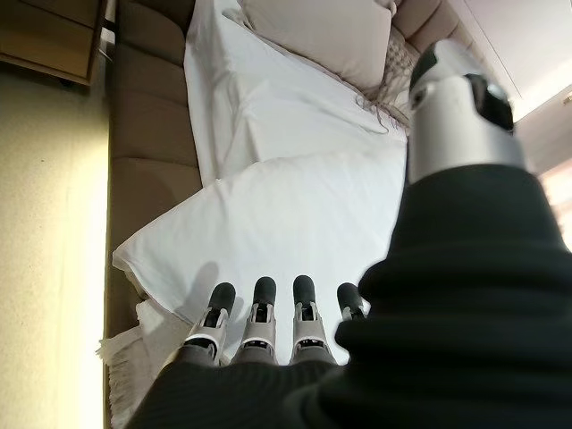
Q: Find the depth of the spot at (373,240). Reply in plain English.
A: The camera is separated from the spot at (373,240) by 326 mm.
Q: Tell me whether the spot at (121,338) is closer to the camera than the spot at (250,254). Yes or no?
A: No
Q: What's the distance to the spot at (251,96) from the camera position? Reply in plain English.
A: Seen from the camera, the spot at (251,96) lies at a depth of 542 mm.
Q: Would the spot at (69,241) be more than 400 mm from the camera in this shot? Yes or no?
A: Yes
